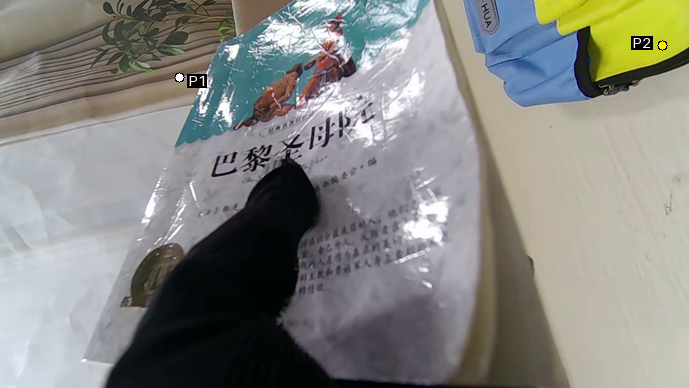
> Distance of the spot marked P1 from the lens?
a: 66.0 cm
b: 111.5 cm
a
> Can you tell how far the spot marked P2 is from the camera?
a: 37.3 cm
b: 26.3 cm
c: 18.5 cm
c
